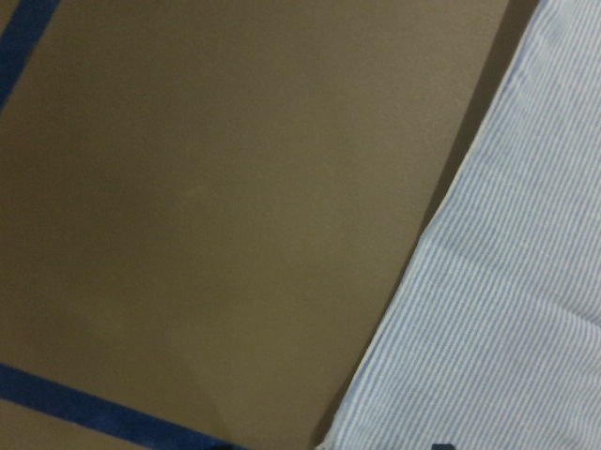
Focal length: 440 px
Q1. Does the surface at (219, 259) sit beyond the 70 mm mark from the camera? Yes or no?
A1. yes

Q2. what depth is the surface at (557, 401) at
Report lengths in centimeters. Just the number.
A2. 15.8

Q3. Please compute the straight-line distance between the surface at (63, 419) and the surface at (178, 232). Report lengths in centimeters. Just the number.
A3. 6.6

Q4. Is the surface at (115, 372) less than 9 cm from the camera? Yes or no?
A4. no

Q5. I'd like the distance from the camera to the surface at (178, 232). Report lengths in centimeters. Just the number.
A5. 13.8

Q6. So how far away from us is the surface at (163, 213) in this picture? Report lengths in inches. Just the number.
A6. 5.4

